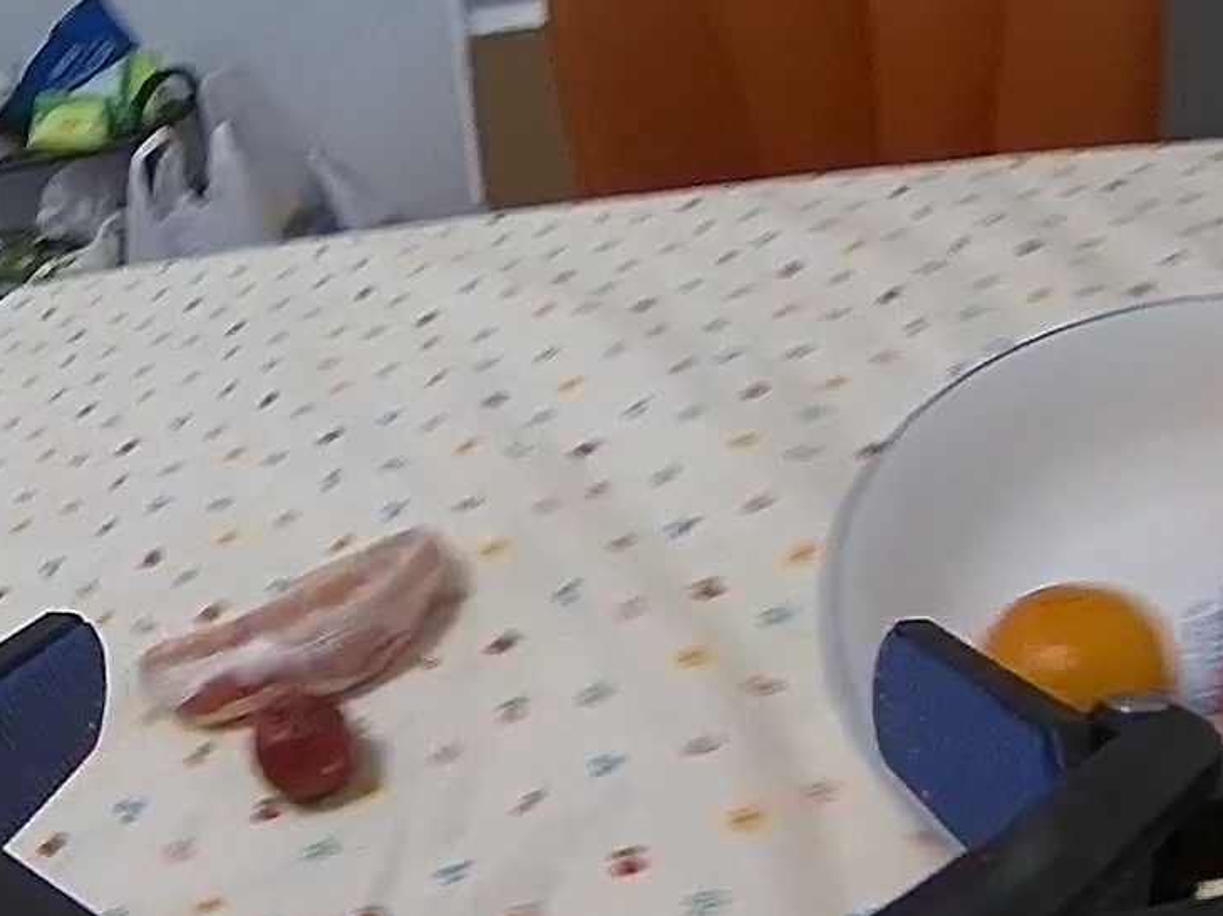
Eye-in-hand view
- is the small dark red fruit located at (x=305, y=746) thinner than 0.05 metres across
Format: JSON
- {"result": true}
- Using depth, how far is the small dark red fruit located at (x=305, y=746) from the white plate located at (x=1106, y=442)? Measure in meters. A rough figure will do. Format: JSON
- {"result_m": 0.21}
- What's the depth to the small dark red fruit located at (x=305, y=746)? Measure in meters. A rough figure will do. Format: JSON
- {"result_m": 0.27}
